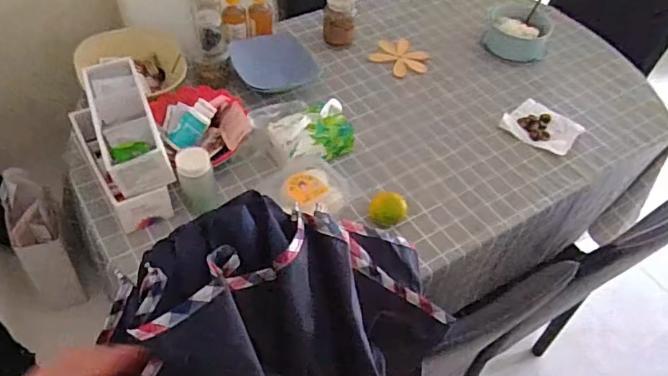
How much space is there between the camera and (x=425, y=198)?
105.3 centimetres

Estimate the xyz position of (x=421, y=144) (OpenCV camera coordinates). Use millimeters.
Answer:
(192, -93, 1158)

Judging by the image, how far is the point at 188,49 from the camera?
1253 millimetres

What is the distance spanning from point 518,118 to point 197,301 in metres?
1.12

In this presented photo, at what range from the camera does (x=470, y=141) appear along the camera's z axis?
1194 mm

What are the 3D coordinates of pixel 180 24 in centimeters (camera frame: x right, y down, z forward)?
(-35.6, -37.4, 124.7)

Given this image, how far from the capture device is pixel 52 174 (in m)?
1.40

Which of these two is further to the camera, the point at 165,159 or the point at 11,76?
the point at 11,76

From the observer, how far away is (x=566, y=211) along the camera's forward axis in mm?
1165

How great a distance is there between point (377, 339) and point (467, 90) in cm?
104.2

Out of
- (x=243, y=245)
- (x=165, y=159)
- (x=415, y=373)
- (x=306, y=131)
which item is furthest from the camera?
(x=306, y=131)

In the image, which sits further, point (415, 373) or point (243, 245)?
point (415, 373)

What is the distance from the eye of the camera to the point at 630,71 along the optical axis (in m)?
1.44

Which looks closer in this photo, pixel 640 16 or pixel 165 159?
pixel 165 159

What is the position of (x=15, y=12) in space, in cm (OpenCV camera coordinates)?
(-73.7, -40.2, 124.5)

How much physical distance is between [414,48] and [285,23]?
1.162 ft

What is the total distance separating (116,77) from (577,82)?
1104 mm

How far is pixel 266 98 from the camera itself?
121.4cm

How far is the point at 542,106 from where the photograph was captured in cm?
127.6

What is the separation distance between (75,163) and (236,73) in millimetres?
396

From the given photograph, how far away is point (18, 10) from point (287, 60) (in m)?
0.63

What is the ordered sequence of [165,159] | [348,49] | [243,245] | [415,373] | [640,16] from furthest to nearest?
[640,16] > [348,49] > [165,159] > [415,373] > [243,245]

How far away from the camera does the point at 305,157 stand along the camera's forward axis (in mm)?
1029
